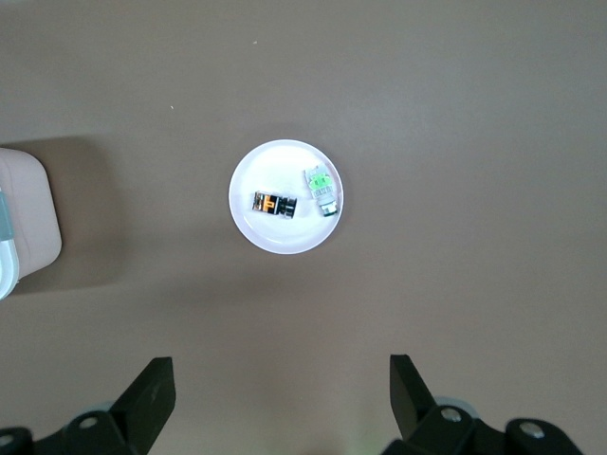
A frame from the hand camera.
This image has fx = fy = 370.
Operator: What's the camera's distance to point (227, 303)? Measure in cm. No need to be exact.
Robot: 64
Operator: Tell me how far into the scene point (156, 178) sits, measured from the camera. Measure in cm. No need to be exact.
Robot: 61
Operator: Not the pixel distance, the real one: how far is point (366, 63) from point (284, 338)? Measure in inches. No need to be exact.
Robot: 19
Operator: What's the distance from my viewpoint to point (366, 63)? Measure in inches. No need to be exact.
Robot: 22
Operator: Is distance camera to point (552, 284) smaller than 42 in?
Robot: Yes
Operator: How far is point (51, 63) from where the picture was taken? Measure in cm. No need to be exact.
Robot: 58
